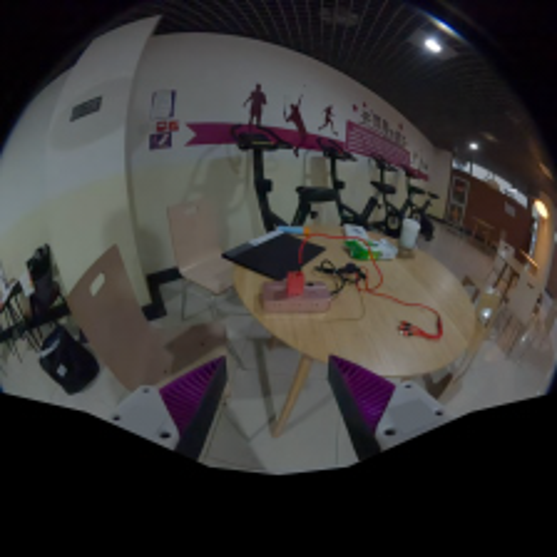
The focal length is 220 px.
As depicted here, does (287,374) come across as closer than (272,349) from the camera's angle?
Yes

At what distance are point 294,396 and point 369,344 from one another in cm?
42.3

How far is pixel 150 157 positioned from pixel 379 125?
353.6 centimetres

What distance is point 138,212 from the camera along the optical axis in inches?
60.51

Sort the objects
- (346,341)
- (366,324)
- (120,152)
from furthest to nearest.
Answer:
(120,152)
(366,324)
(346,341)

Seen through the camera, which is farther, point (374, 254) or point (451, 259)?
point (451, 259)

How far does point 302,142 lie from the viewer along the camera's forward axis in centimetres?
218.5

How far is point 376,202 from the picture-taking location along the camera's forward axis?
209.1cm

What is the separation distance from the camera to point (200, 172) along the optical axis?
1731 mm

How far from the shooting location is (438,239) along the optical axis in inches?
168.03

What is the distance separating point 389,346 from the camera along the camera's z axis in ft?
1.321

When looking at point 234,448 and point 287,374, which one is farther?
point 287,374

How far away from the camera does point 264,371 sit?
3.967 ft

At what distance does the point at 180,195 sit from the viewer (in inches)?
67.86

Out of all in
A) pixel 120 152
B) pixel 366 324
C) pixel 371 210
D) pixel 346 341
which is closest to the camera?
pixel 346 341

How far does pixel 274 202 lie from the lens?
2.390 metres

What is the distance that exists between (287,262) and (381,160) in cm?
318.8

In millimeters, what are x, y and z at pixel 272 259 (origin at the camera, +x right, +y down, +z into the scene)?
(-21, -58, 709)

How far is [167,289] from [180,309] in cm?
36.2

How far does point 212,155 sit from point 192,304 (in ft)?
4.452

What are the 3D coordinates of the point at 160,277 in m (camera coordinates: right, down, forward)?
(-1.148, -0.005, 1.891)

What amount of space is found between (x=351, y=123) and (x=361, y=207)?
1.474m

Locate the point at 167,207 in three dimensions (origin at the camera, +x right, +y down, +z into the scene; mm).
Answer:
(-652, -412, 1113)
